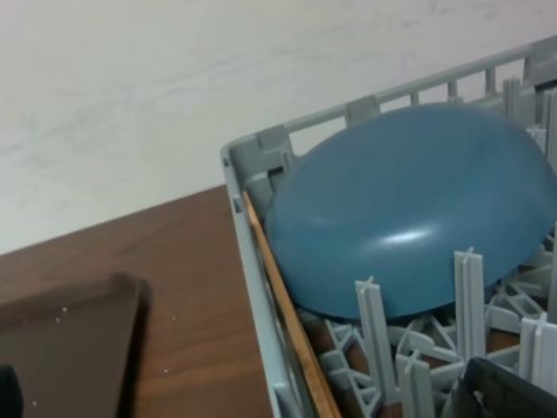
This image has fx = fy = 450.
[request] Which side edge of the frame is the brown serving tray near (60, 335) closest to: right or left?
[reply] left
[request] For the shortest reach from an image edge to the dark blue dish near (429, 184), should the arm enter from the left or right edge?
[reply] right
